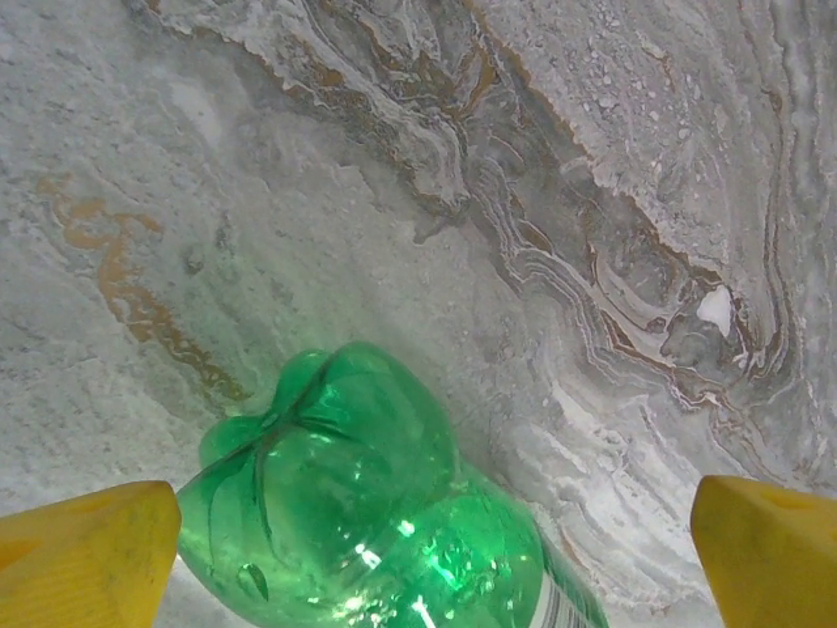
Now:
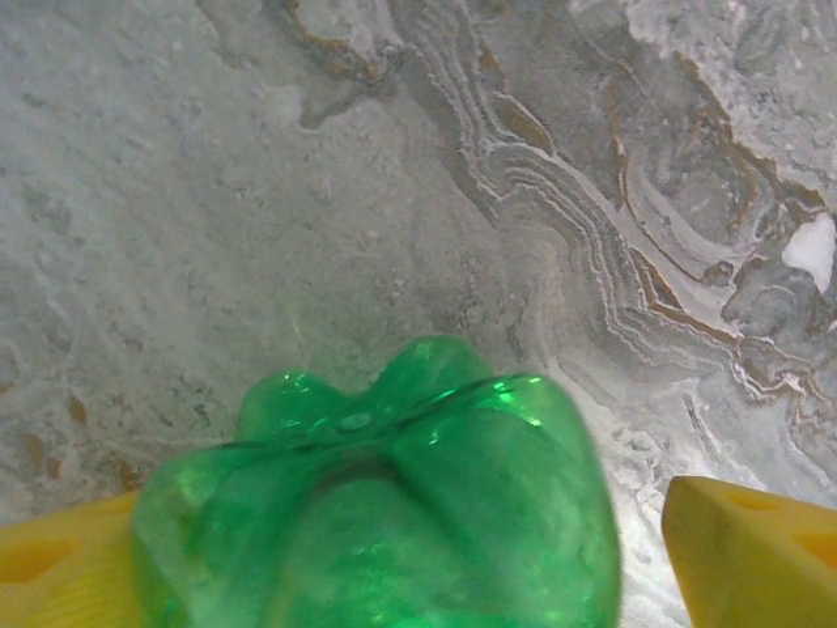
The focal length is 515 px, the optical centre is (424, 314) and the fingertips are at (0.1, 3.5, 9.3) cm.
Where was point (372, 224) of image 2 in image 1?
[450, 297]
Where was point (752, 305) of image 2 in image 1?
[680, 345]
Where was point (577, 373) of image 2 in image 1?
[571, 390]
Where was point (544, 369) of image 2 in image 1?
[550, 387]
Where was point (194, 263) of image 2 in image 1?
[354, 322]
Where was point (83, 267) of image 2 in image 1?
[296, 324]
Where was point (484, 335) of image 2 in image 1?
[514, 365]
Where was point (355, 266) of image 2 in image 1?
[440, 322]
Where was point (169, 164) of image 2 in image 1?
[344, 265]
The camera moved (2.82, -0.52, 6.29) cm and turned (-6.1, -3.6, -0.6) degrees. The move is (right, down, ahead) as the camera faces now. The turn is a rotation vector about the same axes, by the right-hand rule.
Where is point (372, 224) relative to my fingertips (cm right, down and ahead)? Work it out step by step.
In image 1: (450, 297)
Lens distortion: small
With the camera's turn undone = (450, 297) rotated by (6.1, 3.6, 0.6) degrees = (483, 242)
Disparity in x = 483 − 372 = 111 px
Pixels from centre = 483 − 424 = 59 px
Depth = (focal length × move right − pixels from centre × move ahead) ÷ disparity = (515 × 2.82 − 59 × 6.29) ÷ 111 = (1452.3 − 371.11) ÷ 111 = 1081.19 ÷ 111 = 9.7 cm
Right of the camera = (x − centre x) × depth ÷ focal length = (372 − 424) × 9.7 ÷ 515 = -1.0 cm
Down from the camera = (y − centre y) × depth ÷ focal length = (224 − 314) × 9.7 ÷ 515 = -1.7 cm
From the fingertips = (right, down, depth) − fingertips = (-1.0, -1.7, 9.7) − (0.1, 3.5, 9.3) = (-1.1, -5.2, 0.4) cm
If I closed now, would that point be between the fingertips? no
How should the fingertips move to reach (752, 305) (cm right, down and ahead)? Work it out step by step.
In image 1: (680, 345)
Lens distortion: small
With the camera's turn undone = (680, 345) rotated by (6.1, 3.6, 0.6) degrees = (721, 293)
Disparity in x = 721 − 752 = -31 px
Pixels from centre = 721 − 424 = 297 px
Depth = (focal length × move right − pixels from centre × move ahead) ÷ disparity = (515 × 2.82 − 297 × 6.29) ÷ (-31) = (1452.3 − 1868.13) ÷ (-31) = -415.83 ÷ (-31) = 13.4 cm
Right of the camera = (x − centre x) × depth ÷ focal length = (752 − 424) × 13.4 ÷ 515 = 8.5 cm
Down from the camera = (y − centre y) × depth ÷ focal length = (305 − 314) × 13.4 ÷ 515 = -0.2 cm
From the fingertips = (right, down, depth) − fingertips = (8.5, -0.2, 13.4) − (0.1, 3.5, 9.3) = (8.4, -3.7, 4.1) cm
If I closed now, would that point be between the fingertips? no
